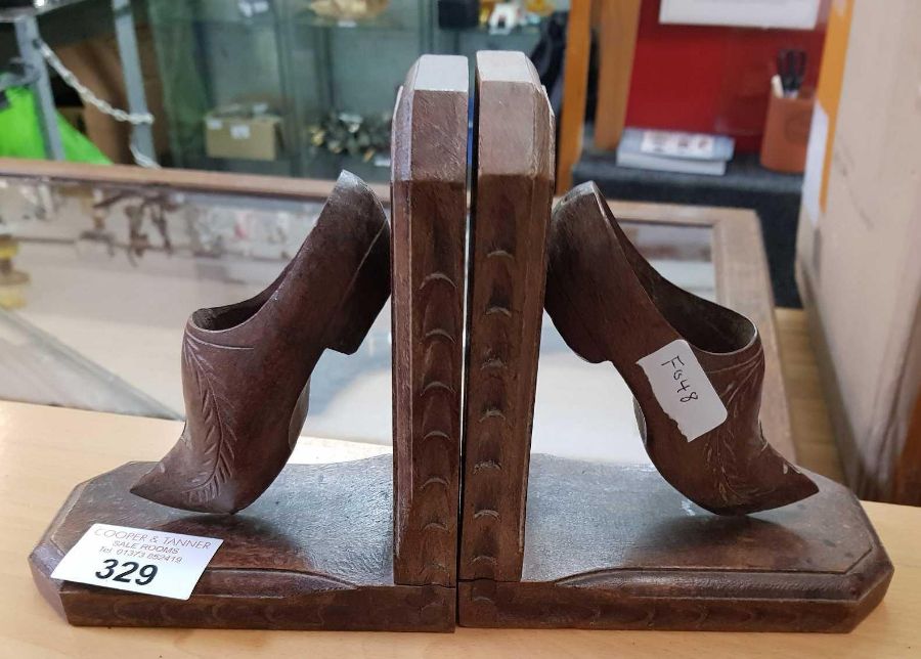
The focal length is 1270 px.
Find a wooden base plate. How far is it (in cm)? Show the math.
Location: (680, 560)
Edges: (462, 581), (891, 566)
Apparent span = √((891 − 462)² + (581 − 566)²) = 429 px
True span ≈ 14.2 cm
Depth = focal length × true span ÷ apparent span = 1270 × 14.2 ÷ 429 = 42.0 cm
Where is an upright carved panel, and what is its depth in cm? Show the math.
Location: (428, 317)
Edges: (424, 583), (432, 55)
Apparent span = √((432 − 424)² + (583 − 55)²) = 528 px
True span ≈ 15.3 cm
Depth = focal length × true span ÷ apparent span = 1270 × 15.3 ÷ 528 = 36.8 cm
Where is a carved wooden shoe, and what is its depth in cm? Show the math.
Location: (272, 359)
Edges: (174, 507), (377, 200)
Apparent span = √((377 − 174)² + (507 − 200)²) = 368 px
True span ≈ 11.7 cm
Depth = focal length × true span ÷ apparent span = 1270 × 11.7 ÷ 368 = 40.4 cm
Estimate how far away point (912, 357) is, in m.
0.470
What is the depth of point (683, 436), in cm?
41.1
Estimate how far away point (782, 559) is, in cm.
42.3
